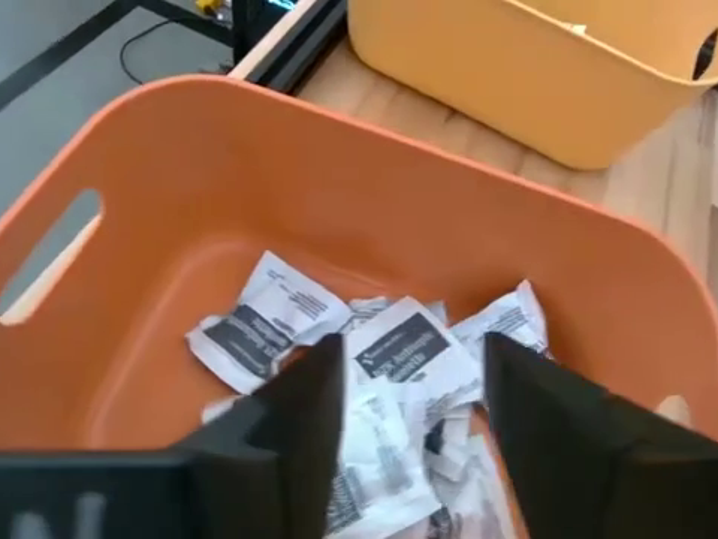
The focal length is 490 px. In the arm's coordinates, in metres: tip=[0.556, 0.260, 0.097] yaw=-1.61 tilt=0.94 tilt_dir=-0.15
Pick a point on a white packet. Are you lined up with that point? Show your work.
White packet: at (287, 312)
Going straight down, the gripper lands at: (375, 438)
Offset right in the image ≈ -0.035 m
Offset up in the image ≈ 0.052 m
Image right, in the arm's axes = (cos(yaw), sin(yaw)) = (cos(-1.61), sin(-1.61)) = (-0.039, -0.999)
Image up, in the arm's axes = (-sin(yaw), cos(yaw)) = (0.999, -0.039)
Move = offset right × image right + offset up × image up = -0.035 × (-0.039, -0.999) + 0.052 × (0.999, -0.039) = (0.053, 0.033) m
Target = tip + move = (0.556, 0.260) + (0.053, 0.033) = (0.609, 0.293) m
Distance to move = √(0.053² + 0.033²) = 0.062 m
Lined up (within 0.02 m)? 0.062 ≥ 0.02, so no
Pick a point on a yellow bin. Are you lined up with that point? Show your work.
Yellow bin: at (573, 89)
Going straight down, the gripper lands at: (375, 438)
Offset right in the image ≈ 0.094 m
Offset up in the image ≈ 0.162 m
Image right, in the arm's axes = (cos(yaw), sin(yaw)) = (cos(-1.61), sin(-1.61)) = (-0.039, -0.999)
Image up, in the arm's axes = (-sin(yaw), cos(yaw)) = (0.999, -0.039)
Move = offset right × image right + offset up × image up = 0.094 × (-0.039, -0.999) + 0.162 × (0.999, -0.039) = (0.158, -0.100) m
Target = tip + move = (0.556, 0.260) + (0.158, -0.100) = (0.714, 0.160) m
Distance to move = √(0.158² + (-0.100)²) = 0.187 m
Lined up (within 0.02 m)? 0.187 ≥ 0.02, so no
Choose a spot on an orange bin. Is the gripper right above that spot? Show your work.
Orange bin: at (228, 171)
Going straight down, the gripper lands at: (375, 438)
Offset right in the image ≈ -0.062 m
Offset up in the image ≈ 0.091 m
Image right, in the arm's axes = (cos(yaw), sin(yaw)) = (cos(-1.61), sin(-1.61)) = (-0.039, -0.999)
Image up, in the arm's axes = (-sin(yaw), cos(yaw)) = (0.999, -0.039)
Move = offset right × image right + offset up × image up = -0.062 × (-0.039, -0.999) + 0.091 × (0.999, -0.039) = (0.093, 0.058) m
Target = tip + move = (0.556, 0.260) + (0.093, 0.058) = (0.649, 0.318) m
Distance to move = √(0.093² + 0.058²) = 0.110 m
Lined up (within 0.02 m)? 0.110 ≥ 0.02, so no
